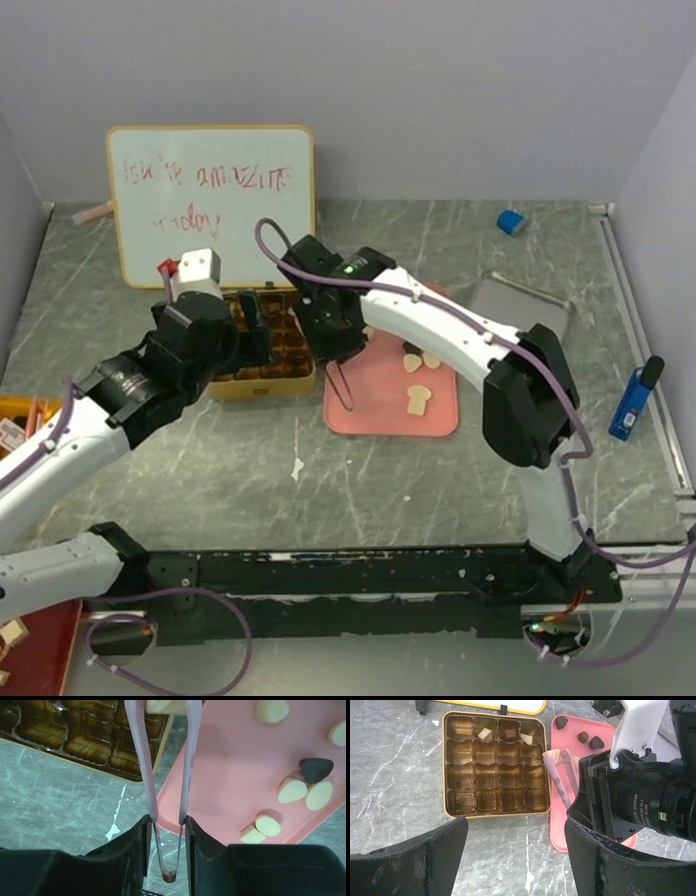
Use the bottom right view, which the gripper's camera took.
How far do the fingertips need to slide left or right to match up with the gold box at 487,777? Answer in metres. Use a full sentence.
The sideways correction needed to align the end effector with the gold box at 487,777 is 0.064 m left.
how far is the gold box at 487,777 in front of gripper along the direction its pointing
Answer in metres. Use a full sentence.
Measured along the approach axis, the fingertips are short of the gold box at 487,777 by 0.166 m.
